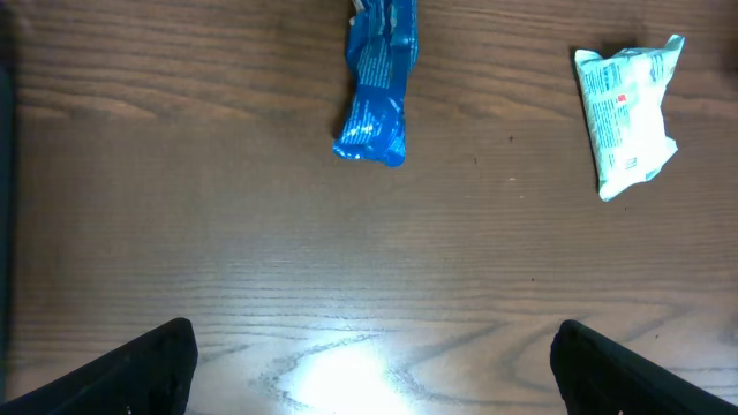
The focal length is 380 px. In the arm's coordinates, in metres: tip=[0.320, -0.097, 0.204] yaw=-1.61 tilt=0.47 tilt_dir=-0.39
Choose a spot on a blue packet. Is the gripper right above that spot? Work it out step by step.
Blue packet: pixel (383, 34)
Spot straight below the gripper: (326, 244)
Offset right in the image ≈ 0.039 m
Offset up in the image ≈ 0.162 m
Image right, in the arm's axes = (cos(yaw), sin(yaw)) = (cos(-1.61), sin(-1.61)) = (-0.039, -0.999)
Image up, in the arm's axes = (-sin(yaw), cos(yaw)) = (0.999, -0.039)
Move = offset right × image right + offset up × image up = 0.039 × (-0.039, -0.999) + 0.162 × (0.999, -0.039) = (0.160, -0.045) m
Goal = tip + move = (0.320, -0.097) + (0.160, -0.045) = (0.480, -0.142) m
Length of the move = √(0.160² + (-0.045)²) = 0.166 m
Lined up (within 0.02 m)? 0.166 ≥ 0.02, so no
